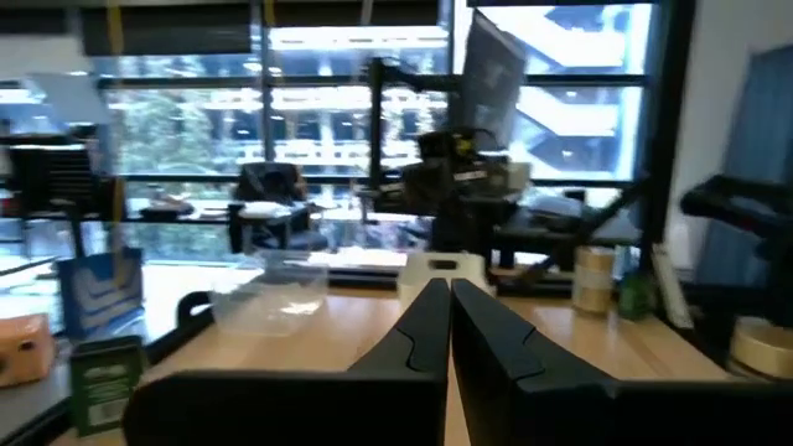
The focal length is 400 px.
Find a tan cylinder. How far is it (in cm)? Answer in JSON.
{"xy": [592, 283], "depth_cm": 64.1}
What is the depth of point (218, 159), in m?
3.399
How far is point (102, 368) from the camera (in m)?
0.378
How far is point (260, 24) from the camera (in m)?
3.195
